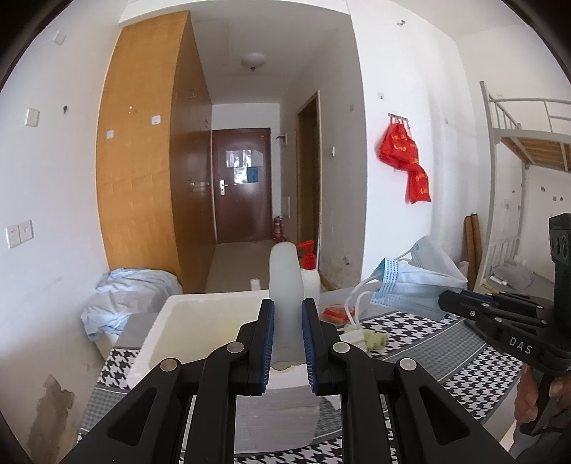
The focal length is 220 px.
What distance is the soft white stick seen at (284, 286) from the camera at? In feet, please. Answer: 0.4 ft
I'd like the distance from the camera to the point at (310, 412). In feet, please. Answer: 0.6 ft
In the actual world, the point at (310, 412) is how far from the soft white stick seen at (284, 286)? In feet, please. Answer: 0.5 ft
